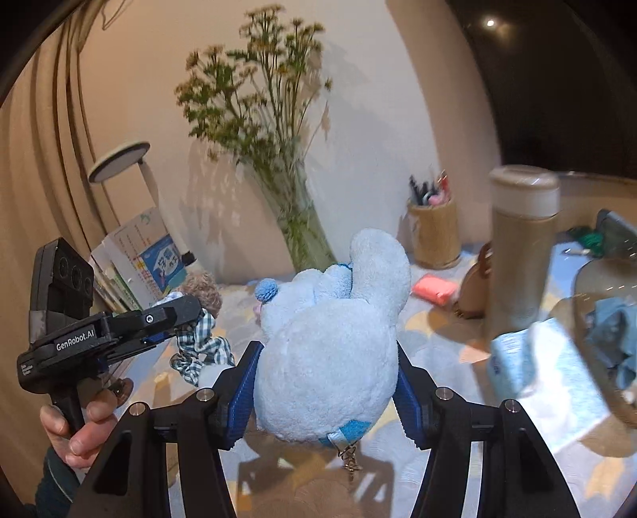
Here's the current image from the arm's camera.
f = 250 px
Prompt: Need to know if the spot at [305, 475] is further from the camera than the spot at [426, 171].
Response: No.

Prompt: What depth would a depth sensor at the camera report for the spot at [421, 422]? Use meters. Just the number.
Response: 0.063

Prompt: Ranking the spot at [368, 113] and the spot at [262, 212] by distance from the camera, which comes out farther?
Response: spot at [262, 212]

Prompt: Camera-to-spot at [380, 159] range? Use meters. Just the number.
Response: 0.408

